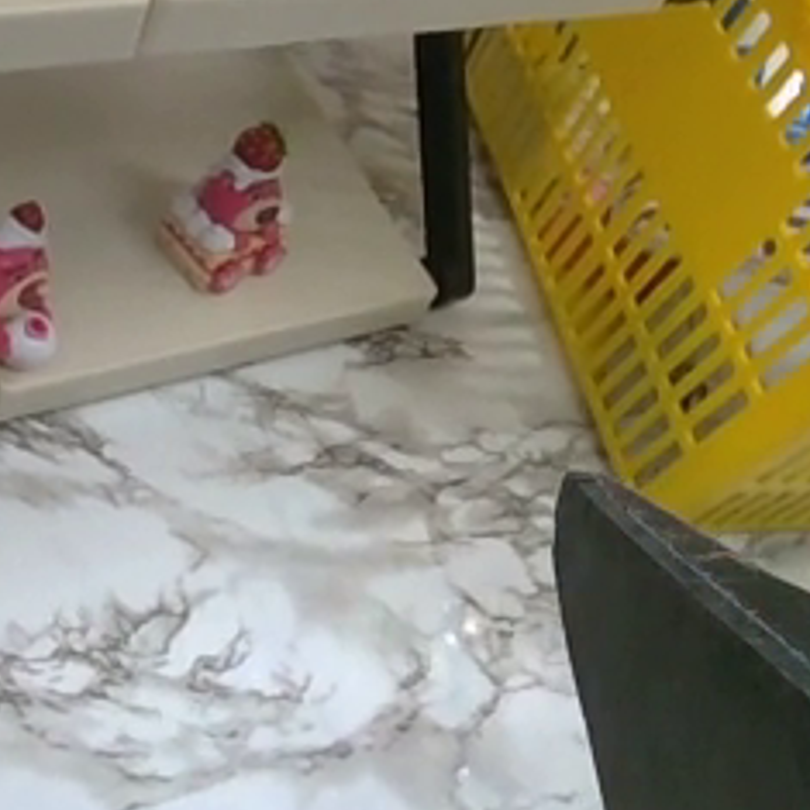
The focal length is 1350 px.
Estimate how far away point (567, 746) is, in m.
0.563
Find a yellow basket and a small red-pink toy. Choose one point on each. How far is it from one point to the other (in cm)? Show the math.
Yellow basket: at (808, 342), depth ≈ 54.3 cm
Small red-pink toy: at (225, 229), depth ≈ 57.9 cm
Gap in the image plane ≈ 24.0 cm
Depth gap = 57.9 - 54.3 = 3.6 cm
Distance = √(gap in the image plane² + depth gap²) = √(24.0² + 3.6²) = 24.3 cm
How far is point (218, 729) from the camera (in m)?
0.514
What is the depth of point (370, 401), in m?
0.635
